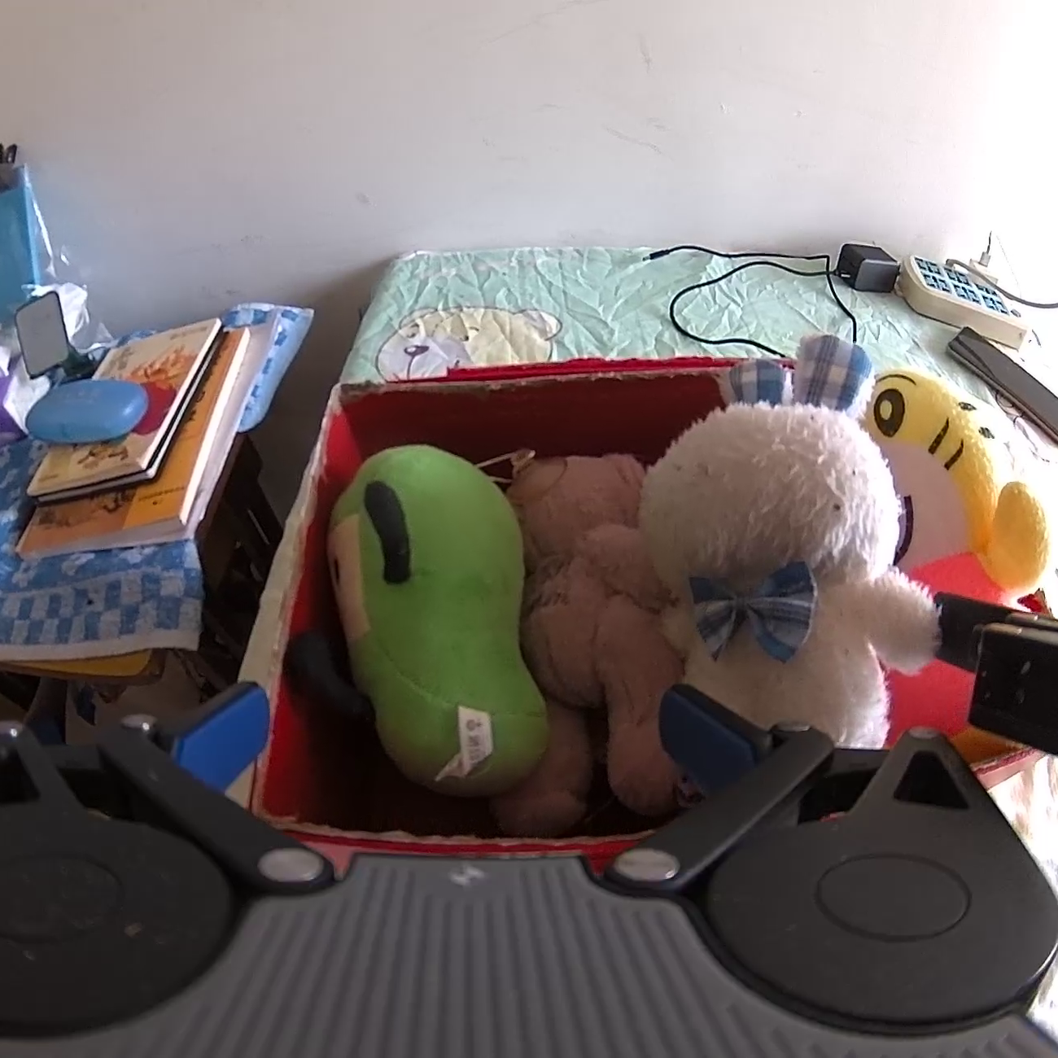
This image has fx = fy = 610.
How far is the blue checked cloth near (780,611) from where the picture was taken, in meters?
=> 0.143m.
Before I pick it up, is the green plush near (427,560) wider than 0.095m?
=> No
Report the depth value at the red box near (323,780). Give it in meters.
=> About 0.186m.
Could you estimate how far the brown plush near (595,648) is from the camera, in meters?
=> It's about 0.200m away.
